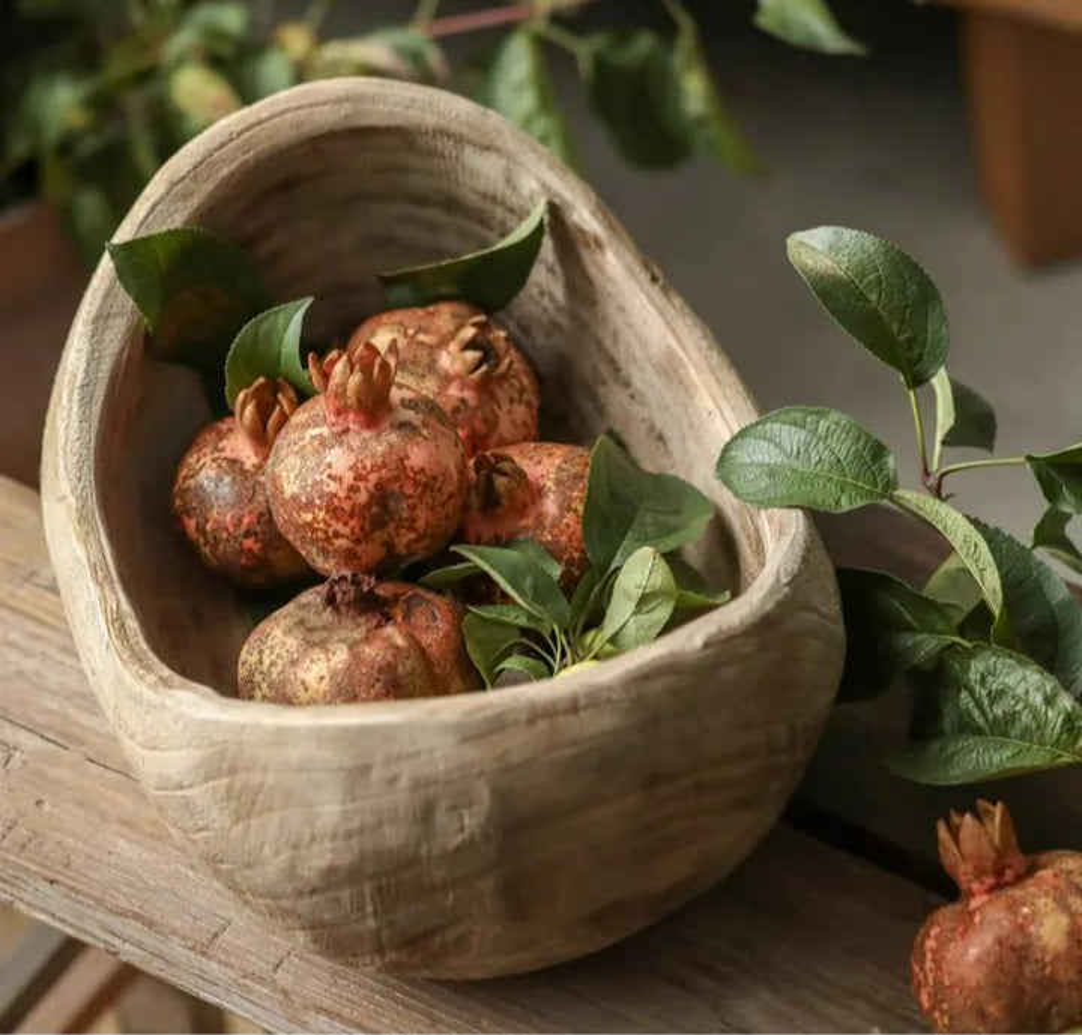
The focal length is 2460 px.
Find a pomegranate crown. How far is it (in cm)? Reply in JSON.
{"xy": [980, 849], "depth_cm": 78.3}
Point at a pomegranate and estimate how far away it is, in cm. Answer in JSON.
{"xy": [358, 645], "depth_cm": 81.1}
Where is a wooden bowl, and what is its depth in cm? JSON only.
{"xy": [469, 765], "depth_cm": 73.8}
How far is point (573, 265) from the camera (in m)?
0.959
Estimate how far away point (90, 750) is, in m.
0.928
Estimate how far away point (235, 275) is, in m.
0.943
